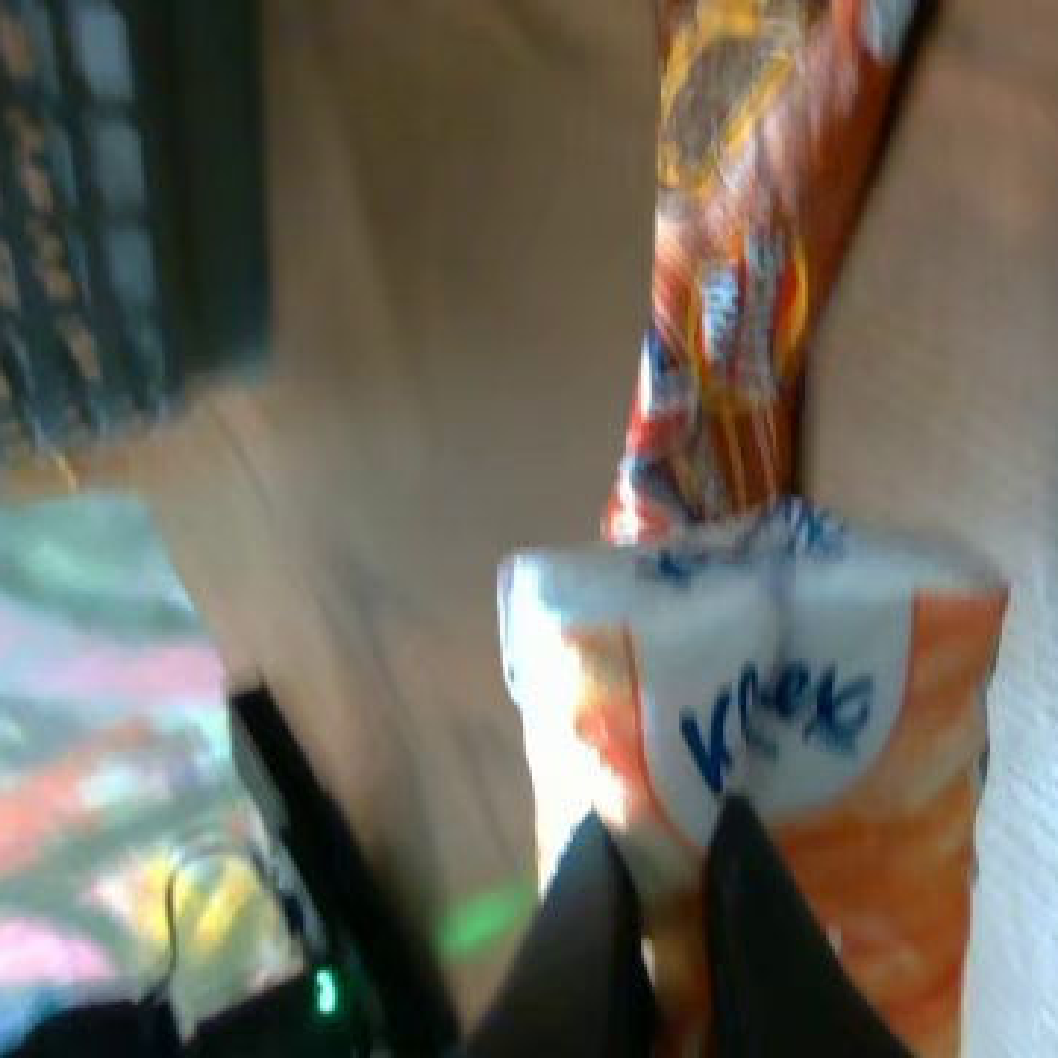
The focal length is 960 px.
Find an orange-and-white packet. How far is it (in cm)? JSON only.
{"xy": [756, 656], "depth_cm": 9.0}
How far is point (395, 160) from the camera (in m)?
0.275
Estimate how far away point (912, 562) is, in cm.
9.6
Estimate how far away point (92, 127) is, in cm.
31.7
